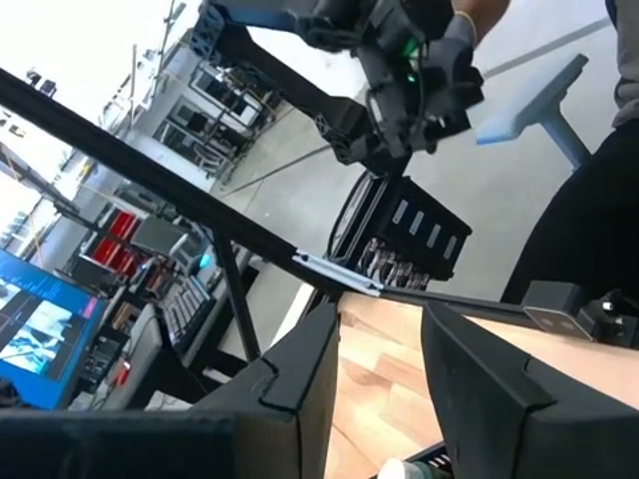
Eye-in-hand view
<question>From where this photo was taken, how far away is point column 83, row 182?</question>
<answer>427.6 cm</answer>
<question>Which has the larger distance to the camera, point column 313, row 302 or point column 135, row 367?</question>
<answer>point column 135, row 367</answer>
<question>Depth estimate for point column 163, row 178, please.</question>
<answer>60.7 cm</answer>
<question>Find the distance between point column 313, row 302 and point column 83, row 182.</question>
<answer>424.6 cm</answer>
<question>Which has more distance from the camera: point column 377, row 353 or point column 333, row 278?</question>
<answer>point column 333, row 278</answer>
